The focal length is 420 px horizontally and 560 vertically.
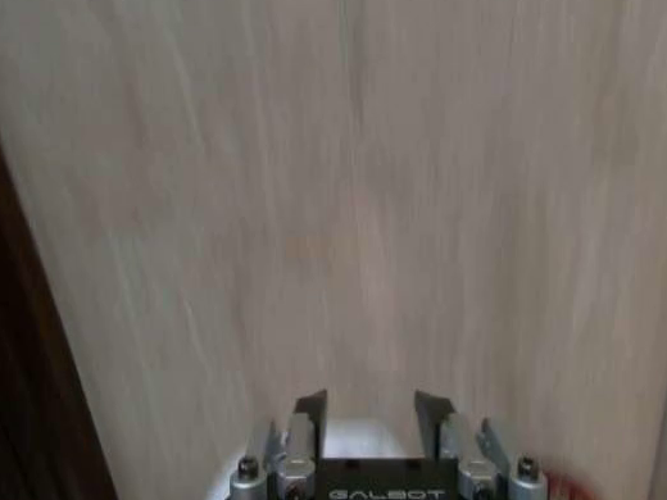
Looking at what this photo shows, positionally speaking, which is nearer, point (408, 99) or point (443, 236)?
point (408, 99)

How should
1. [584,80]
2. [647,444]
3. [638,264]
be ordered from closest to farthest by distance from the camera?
[584,80] → [638,264] → [647,444]

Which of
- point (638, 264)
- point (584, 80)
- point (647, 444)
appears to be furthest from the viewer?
point (647, 444)

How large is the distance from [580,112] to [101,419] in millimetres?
429

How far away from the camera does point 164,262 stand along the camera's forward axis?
1.072 ft

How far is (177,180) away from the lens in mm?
309

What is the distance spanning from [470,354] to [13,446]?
544 mm

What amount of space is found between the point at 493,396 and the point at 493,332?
1.90 inches

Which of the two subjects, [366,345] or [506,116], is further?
[366,345]

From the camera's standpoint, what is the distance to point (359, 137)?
298mm

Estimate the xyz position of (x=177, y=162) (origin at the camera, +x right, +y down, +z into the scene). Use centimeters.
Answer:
(-11.2, -4.7, 30.6)

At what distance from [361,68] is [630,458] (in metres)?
0.36

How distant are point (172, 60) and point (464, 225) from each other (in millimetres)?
225

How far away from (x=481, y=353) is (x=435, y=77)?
0.568ft

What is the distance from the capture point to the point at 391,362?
0.35 meters

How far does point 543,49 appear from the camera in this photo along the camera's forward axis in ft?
0.92

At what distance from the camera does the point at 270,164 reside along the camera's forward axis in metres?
0.30

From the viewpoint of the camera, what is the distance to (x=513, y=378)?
348mm

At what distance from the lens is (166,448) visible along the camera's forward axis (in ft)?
1.22

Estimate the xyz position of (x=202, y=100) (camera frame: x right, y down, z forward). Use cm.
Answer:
(-9.0, -7.7, 29.4)

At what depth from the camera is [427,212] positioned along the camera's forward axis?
0.31 meters

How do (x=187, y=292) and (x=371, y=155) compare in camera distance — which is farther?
(x=187, y=292)

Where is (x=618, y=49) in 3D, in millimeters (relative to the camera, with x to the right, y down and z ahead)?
(196, -103, 278)
